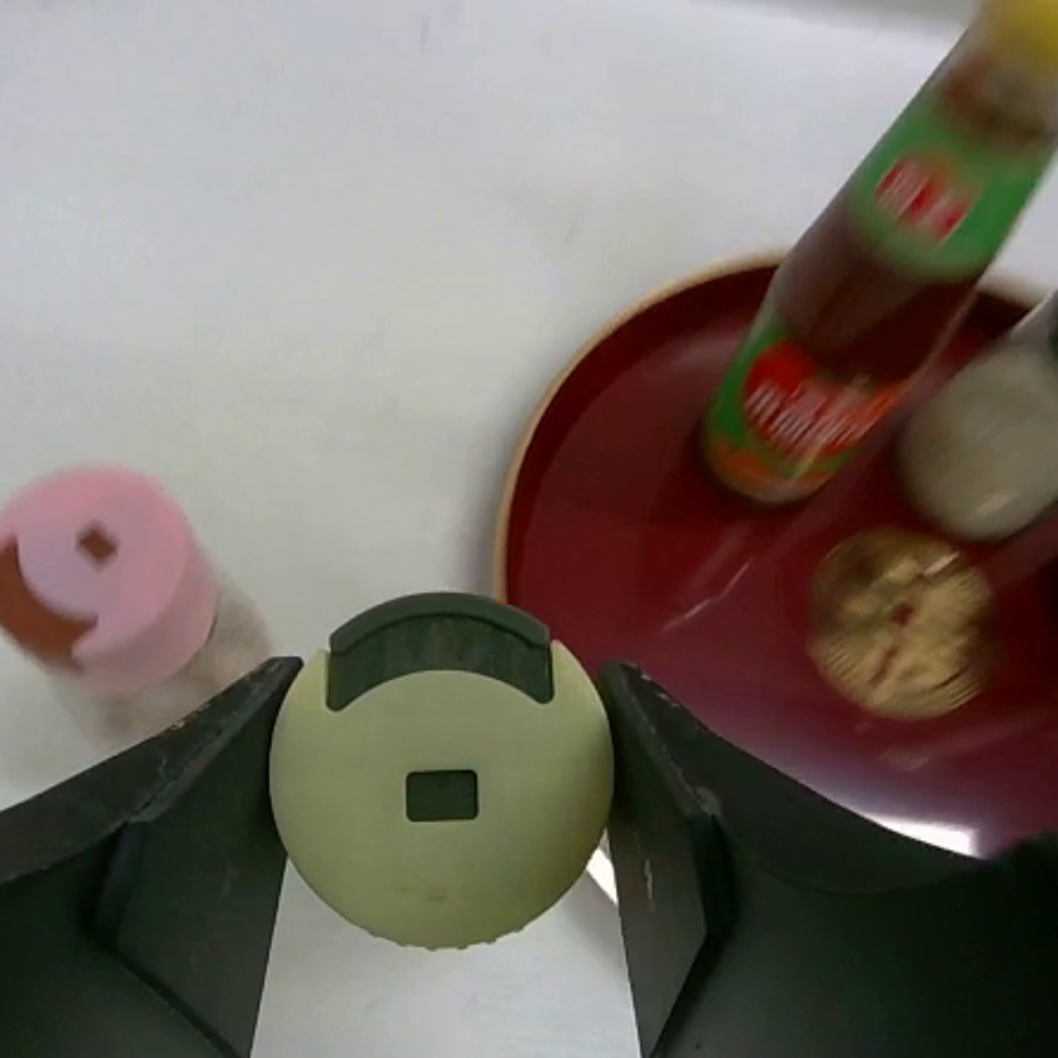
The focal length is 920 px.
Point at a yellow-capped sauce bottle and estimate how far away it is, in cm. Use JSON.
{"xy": [870, 294], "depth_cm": 24.1}
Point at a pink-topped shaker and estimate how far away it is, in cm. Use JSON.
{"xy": [95, 572], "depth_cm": 20.7}
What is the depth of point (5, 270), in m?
0.363
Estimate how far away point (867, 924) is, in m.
0.047
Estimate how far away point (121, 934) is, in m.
0.077
